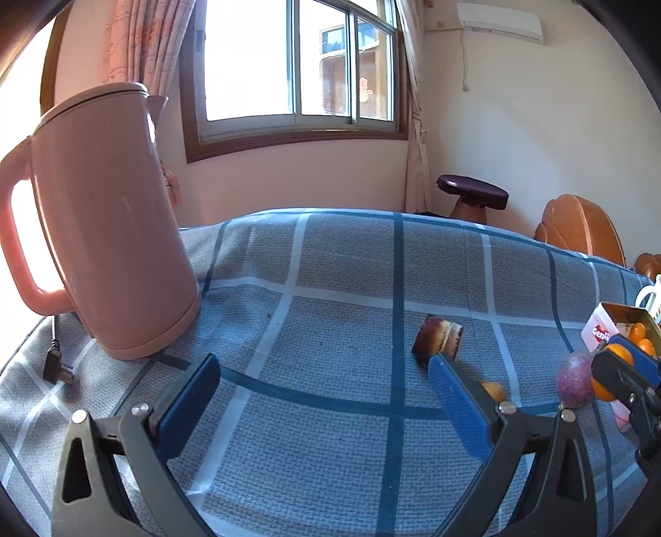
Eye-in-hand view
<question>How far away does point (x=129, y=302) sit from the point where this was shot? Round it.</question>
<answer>about 7 inches</answer>
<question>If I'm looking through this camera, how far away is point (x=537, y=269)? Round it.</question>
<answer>about 9 inches</answer>
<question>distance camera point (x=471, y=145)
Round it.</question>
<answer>about 69 inches</answer>
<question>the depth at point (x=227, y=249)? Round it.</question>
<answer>about 11 inches</answer>
